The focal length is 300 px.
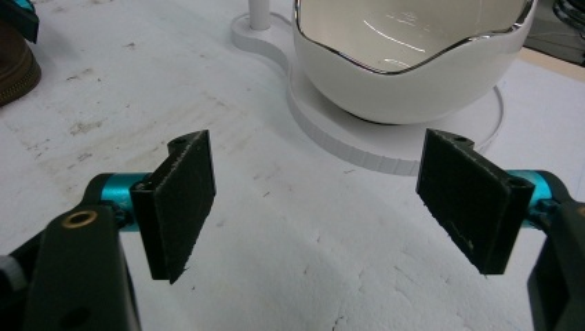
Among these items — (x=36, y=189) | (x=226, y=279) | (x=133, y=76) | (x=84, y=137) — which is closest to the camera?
(x=226, y=279)

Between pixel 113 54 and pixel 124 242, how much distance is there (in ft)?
0.67

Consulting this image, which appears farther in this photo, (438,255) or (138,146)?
(138,146)

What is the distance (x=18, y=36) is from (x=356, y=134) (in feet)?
0.91

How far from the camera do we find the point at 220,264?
0.16 metres

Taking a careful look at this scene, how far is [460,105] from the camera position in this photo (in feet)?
0.55

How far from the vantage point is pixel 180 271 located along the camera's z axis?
0.08m

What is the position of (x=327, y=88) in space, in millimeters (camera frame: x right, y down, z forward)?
(22, -46, 182)

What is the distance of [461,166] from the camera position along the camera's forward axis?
8.8 cm

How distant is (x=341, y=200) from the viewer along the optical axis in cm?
18.3

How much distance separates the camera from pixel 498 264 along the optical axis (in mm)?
80

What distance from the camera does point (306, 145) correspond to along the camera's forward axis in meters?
0.21

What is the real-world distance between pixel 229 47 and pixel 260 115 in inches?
4.14

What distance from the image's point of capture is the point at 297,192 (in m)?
0.19

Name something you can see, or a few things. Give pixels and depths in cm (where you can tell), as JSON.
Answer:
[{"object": "white base plate", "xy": [359, 138], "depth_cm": 20.0}, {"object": "white bowl", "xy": [415, 62]}]

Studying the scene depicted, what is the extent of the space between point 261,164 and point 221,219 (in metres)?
0.05

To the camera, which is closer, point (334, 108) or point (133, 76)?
point (334, 108)

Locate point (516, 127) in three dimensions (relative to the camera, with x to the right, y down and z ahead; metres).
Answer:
(0.173, -0.029, 0.229)
